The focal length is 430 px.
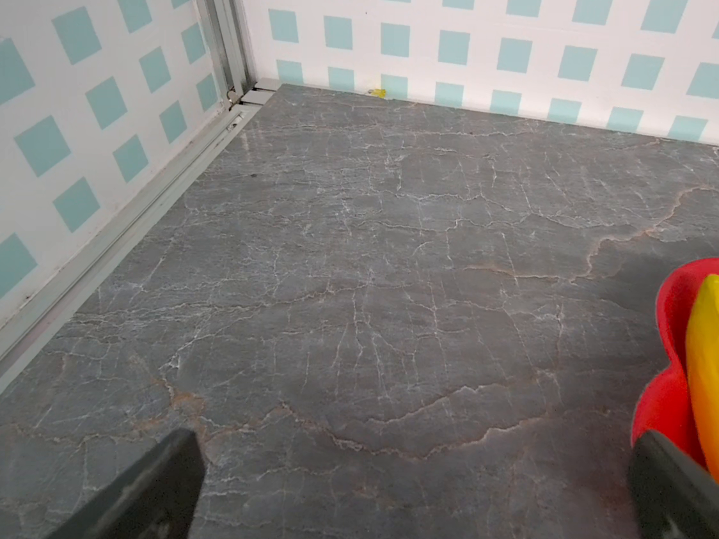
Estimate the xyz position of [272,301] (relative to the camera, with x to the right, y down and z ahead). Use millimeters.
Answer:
(-49, 16, 264)

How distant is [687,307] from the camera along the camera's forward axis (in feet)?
0.624

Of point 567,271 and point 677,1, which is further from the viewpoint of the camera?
point 677,1

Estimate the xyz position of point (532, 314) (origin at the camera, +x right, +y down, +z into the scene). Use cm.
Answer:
(10.2, 2.4, 24.4)

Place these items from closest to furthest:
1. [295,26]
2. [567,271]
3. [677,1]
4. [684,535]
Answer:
[684,535] < [567,271] < [677,1] < [295,26]

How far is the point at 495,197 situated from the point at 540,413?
0.505ft

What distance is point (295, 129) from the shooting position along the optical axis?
0.378m

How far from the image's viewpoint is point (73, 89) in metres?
0.326

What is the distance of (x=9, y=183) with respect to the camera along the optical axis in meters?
0.305

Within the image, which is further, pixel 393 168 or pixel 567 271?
pixel 393 168

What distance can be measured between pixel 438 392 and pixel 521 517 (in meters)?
0.060

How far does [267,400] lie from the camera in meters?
0.226

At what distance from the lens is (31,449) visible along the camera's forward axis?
0.727ft

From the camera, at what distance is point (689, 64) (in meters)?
0.337

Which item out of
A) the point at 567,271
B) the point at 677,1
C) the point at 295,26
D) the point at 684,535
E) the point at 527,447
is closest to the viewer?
the point at 684,535

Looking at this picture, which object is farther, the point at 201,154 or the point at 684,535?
the point at 201,154

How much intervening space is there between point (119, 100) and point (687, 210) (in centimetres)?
45.7

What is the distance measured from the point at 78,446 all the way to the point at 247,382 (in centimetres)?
7.3

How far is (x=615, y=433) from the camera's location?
0.654ft

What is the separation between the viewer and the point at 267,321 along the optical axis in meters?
0.256

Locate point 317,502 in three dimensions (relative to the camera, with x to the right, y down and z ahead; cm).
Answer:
(-1.6, 9.0, 19.7)

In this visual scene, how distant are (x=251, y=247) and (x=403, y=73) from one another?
0.255 meters

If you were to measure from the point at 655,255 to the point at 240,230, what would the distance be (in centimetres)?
28.1
